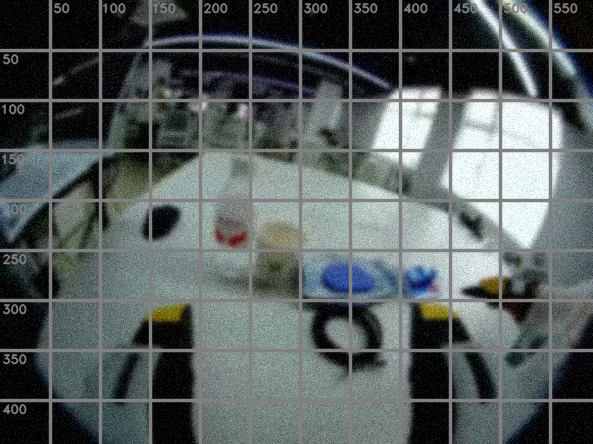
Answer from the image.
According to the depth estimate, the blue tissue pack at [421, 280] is 37.0 centimeters from the camera.
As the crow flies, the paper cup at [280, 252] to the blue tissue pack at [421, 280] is 33.5 centimeters.
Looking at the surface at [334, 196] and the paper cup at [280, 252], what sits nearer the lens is the paper cup at [280, 252].
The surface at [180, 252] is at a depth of 28.2 centimeters.
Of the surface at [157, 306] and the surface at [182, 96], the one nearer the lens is the surface at [157, 306].
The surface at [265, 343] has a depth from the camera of 20.1 centimeters.
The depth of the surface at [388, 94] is 383.7 centimeters.
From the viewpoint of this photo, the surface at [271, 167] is 87.7 centimeters away.
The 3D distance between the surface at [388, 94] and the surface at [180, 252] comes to 537.1 centimeters.
